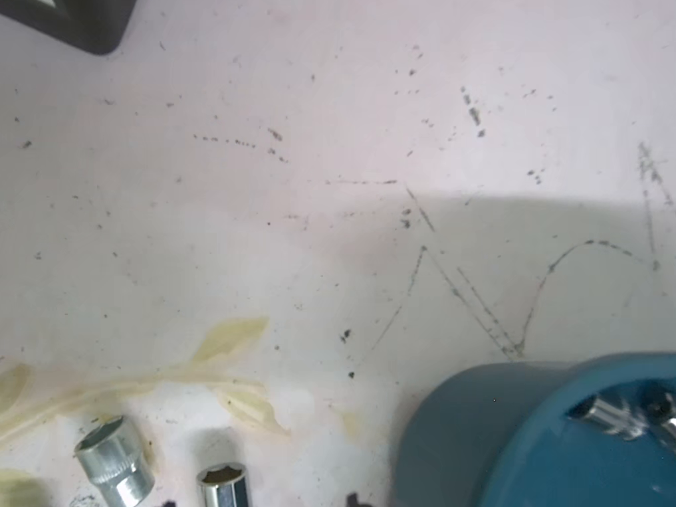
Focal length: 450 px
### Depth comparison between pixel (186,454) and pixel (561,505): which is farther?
pixel (561,505)

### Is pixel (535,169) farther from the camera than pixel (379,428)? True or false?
True

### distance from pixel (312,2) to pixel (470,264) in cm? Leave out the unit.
11.2

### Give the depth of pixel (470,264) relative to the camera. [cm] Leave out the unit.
18.7

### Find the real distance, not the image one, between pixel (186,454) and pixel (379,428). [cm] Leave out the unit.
7.1

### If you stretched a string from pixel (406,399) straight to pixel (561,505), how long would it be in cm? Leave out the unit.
7.4

